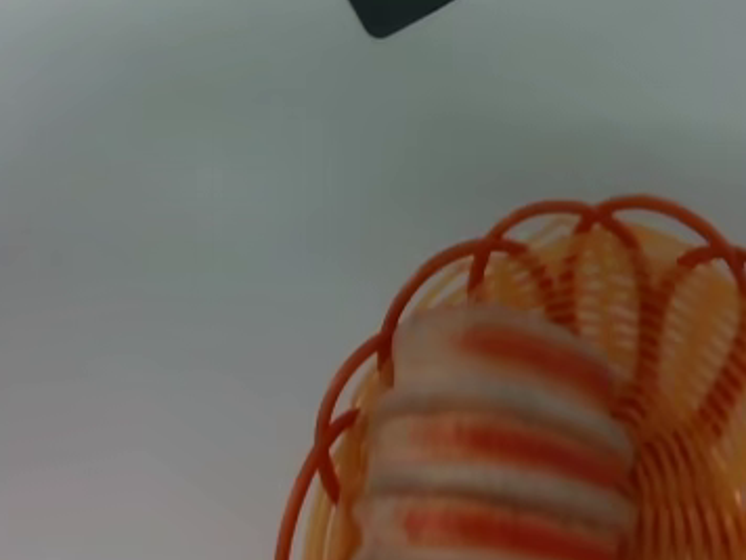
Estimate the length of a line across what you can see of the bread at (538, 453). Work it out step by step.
Physical size ≈ 5.9 cm
Edge pixels: (367, 453), (633, 453)
Apparent size = 633 − 367 = 266 px
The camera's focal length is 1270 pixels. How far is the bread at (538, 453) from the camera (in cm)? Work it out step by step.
Depth = focal length × physical size ÷ apparent size = 1270 × 5.9 ÷ 266 = 28.2 cm
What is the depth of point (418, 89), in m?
0.346
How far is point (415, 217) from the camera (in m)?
0.329
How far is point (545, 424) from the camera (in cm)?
26.9
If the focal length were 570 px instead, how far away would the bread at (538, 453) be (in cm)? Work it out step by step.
Depth = focal length × physical size ÷ apparent size = 570 × 5.9 ÷ 266 = 12.6 cm
